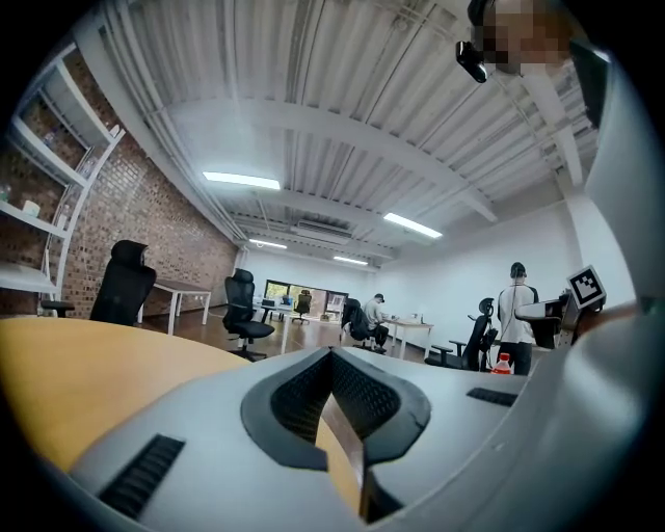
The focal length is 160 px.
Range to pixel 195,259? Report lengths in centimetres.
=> about 312.7 cm
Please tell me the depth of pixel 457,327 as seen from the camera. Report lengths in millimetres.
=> about 2614 mm
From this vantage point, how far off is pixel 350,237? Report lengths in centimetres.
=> about 406.6 cm
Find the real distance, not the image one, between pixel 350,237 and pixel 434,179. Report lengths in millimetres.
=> about 2559 mm
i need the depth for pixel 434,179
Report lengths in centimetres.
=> about 167.7 cm
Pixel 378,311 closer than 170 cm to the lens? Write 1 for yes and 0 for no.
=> 0
